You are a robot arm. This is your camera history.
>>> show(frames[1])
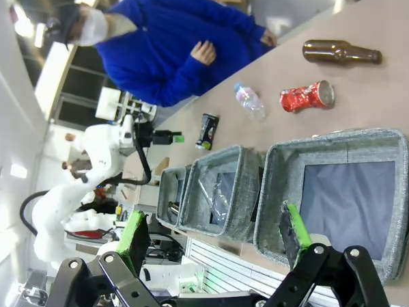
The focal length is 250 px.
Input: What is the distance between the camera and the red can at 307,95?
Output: 474 millimetres.
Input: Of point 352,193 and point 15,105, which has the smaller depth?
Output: Point 352,193.
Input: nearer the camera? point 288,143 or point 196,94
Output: Point 288,143.
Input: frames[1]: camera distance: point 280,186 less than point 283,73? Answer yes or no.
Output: Yes.
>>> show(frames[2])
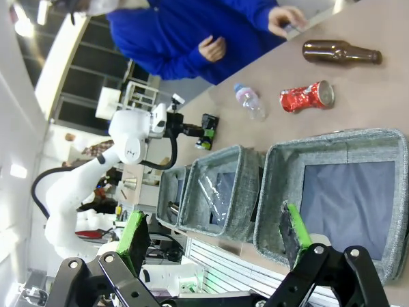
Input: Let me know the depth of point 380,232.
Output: 312 millimetres.
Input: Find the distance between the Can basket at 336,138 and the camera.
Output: 357 millimetres.
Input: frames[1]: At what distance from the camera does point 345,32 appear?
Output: 444 millimetres.
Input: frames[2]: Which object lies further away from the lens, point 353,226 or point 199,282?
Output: Point 199,282.
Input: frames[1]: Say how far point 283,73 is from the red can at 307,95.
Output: 174 millimetres.
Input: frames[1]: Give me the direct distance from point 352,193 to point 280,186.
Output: 158 millimetres.
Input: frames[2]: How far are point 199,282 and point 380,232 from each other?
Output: 867 millimetres.
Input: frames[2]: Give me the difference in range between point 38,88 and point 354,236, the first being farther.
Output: 3999 millimetres.
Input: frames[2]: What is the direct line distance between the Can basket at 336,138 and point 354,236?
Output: 169 millimetres.
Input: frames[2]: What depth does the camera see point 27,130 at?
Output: 3577 millimetres.
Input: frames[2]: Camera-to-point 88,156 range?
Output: 4804 millimetres.
